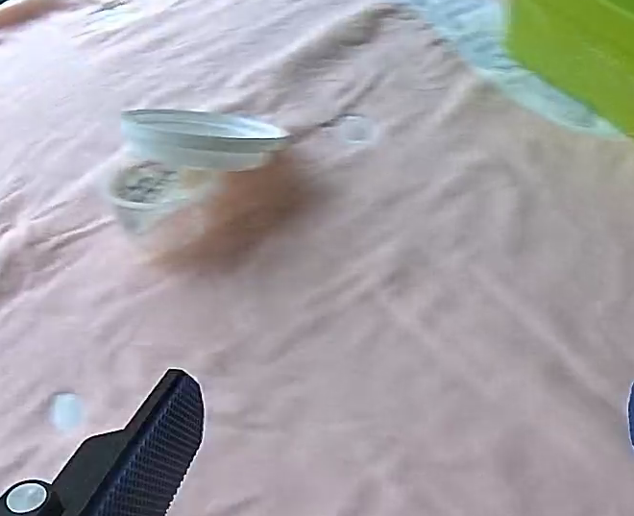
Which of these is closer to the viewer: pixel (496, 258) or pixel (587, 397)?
Pixel (587, 397) is in front.

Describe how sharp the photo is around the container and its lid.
That area is blurry, apparently from motion.

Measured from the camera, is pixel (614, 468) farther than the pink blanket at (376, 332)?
no

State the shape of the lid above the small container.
Round and shallow

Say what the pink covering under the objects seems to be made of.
Soft, wrinkled fabric

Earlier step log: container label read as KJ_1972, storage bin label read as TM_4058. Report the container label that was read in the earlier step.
KJ_1972

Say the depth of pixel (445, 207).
That's 31.9 centimetres.

